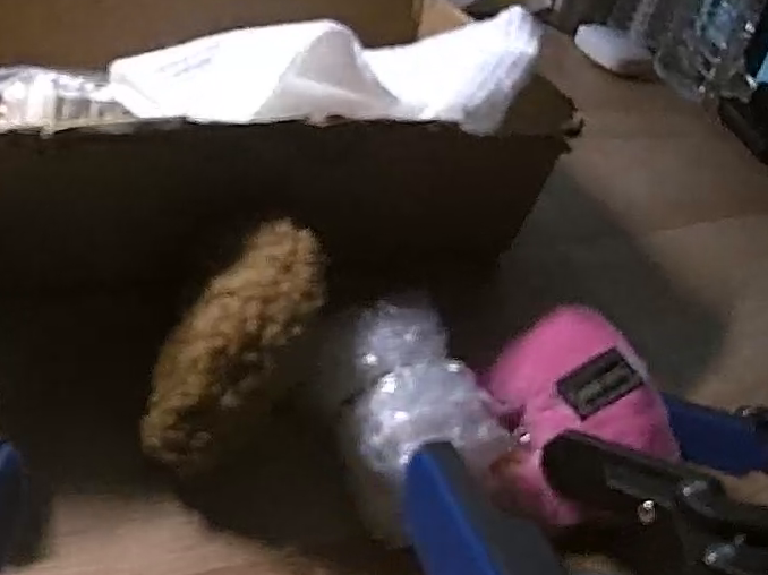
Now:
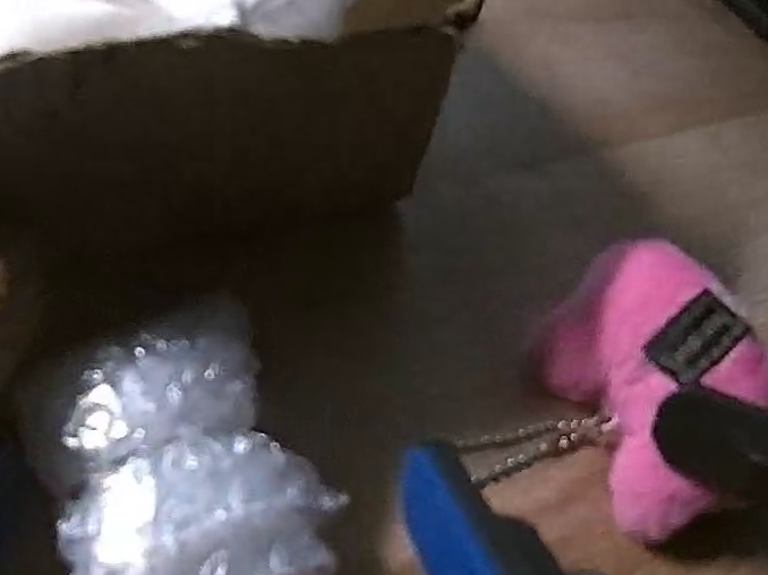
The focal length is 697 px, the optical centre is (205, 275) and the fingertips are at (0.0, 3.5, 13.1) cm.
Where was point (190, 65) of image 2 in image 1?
[428, 142]
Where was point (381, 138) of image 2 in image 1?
[500, 207]
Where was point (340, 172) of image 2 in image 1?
[471, 227]
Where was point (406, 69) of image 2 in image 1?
[533, 162]
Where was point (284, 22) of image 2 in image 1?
[481, 123]
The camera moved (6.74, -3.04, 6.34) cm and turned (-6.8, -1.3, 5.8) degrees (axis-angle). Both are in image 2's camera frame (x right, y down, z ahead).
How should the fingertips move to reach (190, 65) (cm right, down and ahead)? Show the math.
In image 1: (428, 142)
Lens distortion: too large to triangulate
Estimated depth ≈ 12.5 cm
Right of the camera = (x - centre x) · depth / focal length = (190 - 205) · 12.5 / 697 = -0.3 cm
Down from the camera = (y - centre y) · depth / focal length = (65 - 275) · 12.5 / 697 = -3.8 cm
Offset = (right, down, depth) - fingertips = (-0.3, -3.8, 12.5) - (0.0, 3.5, 13.1) = (-0.3, -7.3, -0.6) cm
Is that point where the fingertips would close? no
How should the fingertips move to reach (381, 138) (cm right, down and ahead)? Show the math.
In image 1: (500, 207)
Lens distortion: too large to triangulate
Estimated depth ≈ 16.3 cm
Right of the camera ≈ 4.3 cm
Down from the camera ≈ -3.3 cm
Offset = (right, down, depth) - fingertips = (4.3, -3.3, 16.3) - (0.0, 3.5, 13.1) = (4.3, -6.8, 3.2) cm
Is that point where the fingertips would close? no
